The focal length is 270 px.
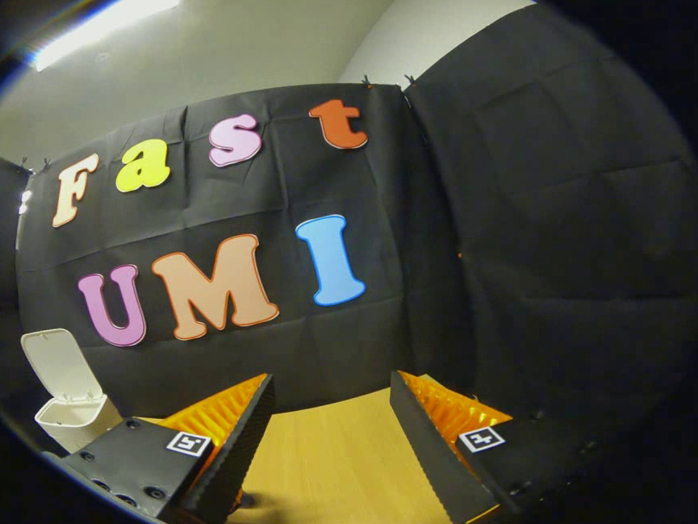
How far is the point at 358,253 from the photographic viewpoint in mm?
928

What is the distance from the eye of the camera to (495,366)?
932mm

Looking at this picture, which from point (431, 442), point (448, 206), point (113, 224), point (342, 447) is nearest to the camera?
point (431, 442)

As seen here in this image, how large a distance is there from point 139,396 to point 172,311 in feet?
1.362

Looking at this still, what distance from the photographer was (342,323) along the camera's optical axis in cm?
87.7

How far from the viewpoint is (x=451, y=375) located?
3.263ft

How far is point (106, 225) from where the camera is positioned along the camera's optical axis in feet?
2.060

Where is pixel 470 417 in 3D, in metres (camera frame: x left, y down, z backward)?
(-0.053, 0.072, -0.085)

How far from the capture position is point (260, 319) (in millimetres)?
818

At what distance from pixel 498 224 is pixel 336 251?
0.595 metres

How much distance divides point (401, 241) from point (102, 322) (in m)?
1.139

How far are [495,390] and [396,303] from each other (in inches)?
27.09

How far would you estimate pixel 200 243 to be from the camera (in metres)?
0.788

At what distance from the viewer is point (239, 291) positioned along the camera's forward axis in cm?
81.0

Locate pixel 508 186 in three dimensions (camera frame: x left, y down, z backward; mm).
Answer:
(-550, -300, -762)

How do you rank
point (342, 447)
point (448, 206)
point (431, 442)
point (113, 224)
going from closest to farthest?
point (431, 442)
point (342, 447)
point (113, 224)
point (448, 206)

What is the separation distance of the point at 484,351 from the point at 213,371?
1.089 m

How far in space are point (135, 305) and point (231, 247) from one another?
0.420m

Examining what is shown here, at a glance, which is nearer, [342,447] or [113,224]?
[342,447]

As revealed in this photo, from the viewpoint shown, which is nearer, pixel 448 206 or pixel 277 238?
pixel 277 238

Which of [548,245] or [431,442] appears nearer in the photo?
[431,442]

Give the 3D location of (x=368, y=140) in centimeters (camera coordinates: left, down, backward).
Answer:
(-9.2, -58.4, -101.6)

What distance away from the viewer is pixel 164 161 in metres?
0.755
